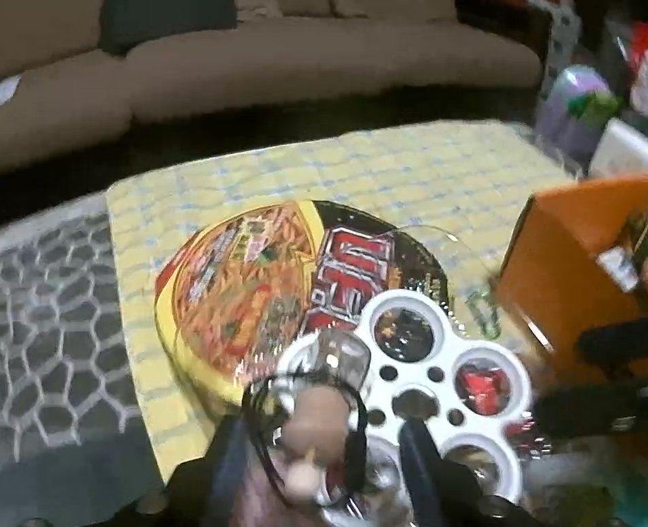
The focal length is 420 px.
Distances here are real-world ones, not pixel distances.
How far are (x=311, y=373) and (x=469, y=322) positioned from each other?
162 millimetres

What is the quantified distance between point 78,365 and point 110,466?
8.1 cm

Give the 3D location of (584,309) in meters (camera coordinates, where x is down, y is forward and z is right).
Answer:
(0.023, 0.220, 0.159)

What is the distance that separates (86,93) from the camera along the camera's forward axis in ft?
2.409

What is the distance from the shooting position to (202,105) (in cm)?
82.1

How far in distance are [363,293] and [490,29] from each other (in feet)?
5.027

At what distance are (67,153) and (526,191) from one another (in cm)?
82.3

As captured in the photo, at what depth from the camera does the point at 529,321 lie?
272 mm

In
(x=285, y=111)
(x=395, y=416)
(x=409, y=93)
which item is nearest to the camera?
(x=395, y=416)

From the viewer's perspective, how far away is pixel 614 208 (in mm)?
304

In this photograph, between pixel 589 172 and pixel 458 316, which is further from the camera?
pixel 589 172

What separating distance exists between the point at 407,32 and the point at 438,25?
0.261 metres

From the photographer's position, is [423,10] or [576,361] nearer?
[576,361]

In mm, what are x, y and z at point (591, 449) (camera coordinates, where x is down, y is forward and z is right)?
(99, 183, 152)

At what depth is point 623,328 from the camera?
0.539ft

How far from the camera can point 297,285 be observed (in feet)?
0.777

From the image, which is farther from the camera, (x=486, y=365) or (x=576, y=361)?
(x=576, y=361)

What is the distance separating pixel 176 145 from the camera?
85.0 cm

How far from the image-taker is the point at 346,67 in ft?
3.013

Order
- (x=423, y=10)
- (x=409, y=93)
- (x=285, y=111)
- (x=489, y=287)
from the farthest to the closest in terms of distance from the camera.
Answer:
1. (x=423, y=10)
2. (x=409, y=93)
3. (x=285, y=111)
4. (x=489, y=287)

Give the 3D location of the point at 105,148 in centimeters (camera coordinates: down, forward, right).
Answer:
(-25.2, 77.4, -45.3)

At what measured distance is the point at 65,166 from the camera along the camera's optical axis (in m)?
0.747

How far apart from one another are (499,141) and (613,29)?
13.93 inches
